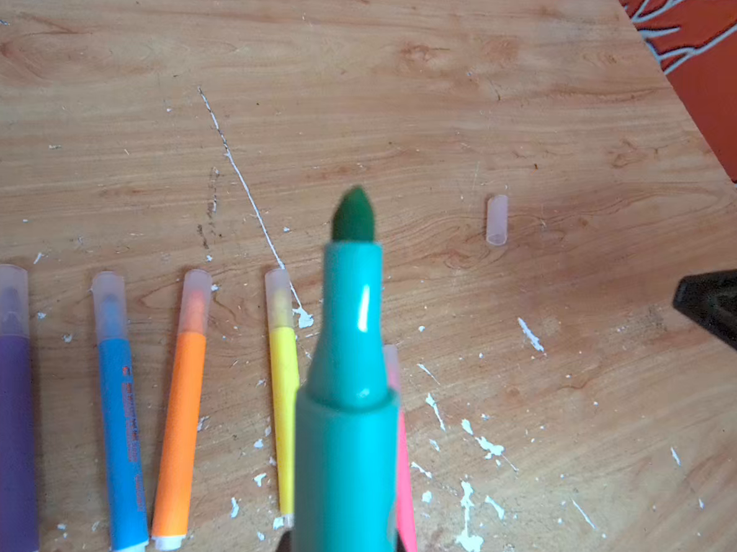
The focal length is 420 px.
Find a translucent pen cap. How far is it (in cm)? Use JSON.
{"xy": [8, 277], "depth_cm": 21.5}
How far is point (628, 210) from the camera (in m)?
0.402
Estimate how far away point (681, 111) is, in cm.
49.9
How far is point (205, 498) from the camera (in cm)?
21.4
